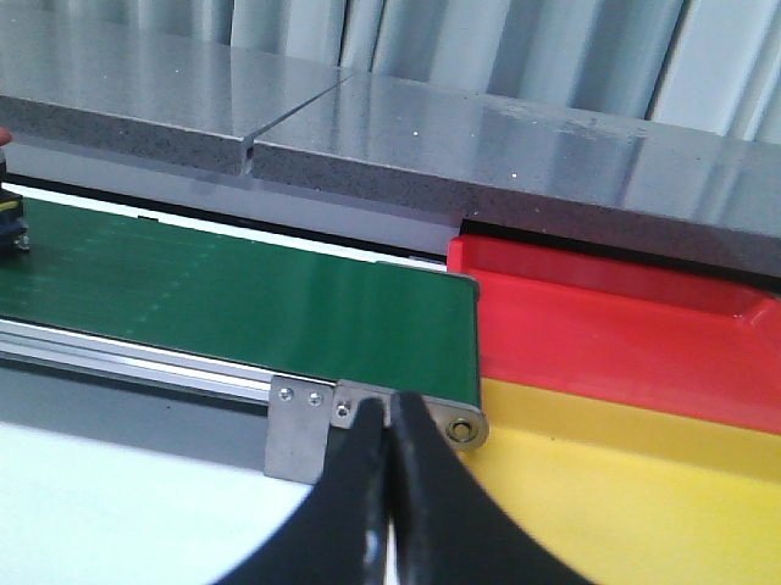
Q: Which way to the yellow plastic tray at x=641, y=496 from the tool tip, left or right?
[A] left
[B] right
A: [B] right
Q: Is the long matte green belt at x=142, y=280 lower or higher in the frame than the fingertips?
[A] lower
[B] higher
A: [B] higher
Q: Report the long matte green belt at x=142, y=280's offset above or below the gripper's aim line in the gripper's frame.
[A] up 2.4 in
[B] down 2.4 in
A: [B] down 2.4 in
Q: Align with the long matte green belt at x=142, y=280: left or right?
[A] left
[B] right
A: [A] left
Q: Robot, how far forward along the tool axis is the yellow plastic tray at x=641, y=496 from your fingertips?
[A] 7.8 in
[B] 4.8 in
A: [A] 7.8 in
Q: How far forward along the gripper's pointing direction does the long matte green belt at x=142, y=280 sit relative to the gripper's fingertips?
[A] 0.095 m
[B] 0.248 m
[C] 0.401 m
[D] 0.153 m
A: [B] 0.248 m
